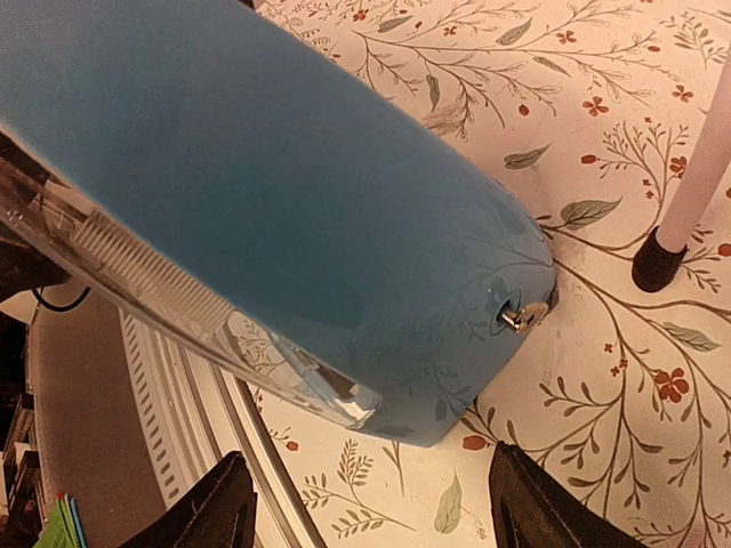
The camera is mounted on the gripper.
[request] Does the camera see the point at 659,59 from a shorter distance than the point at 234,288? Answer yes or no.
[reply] No.
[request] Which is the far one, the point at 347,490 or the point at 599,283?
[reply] The point at 347,490.
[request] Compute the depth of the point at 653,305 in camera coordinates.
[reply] 136 millimeters.
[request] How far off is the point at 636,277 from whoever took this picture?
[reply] 137 millimeters.
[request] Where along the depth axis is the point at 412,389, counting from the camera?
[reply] 123 millimeters.
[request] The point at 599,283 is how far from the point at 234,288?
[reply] 150 millimeters.
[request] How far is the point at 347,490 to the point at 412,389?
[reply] 98 millimeters.
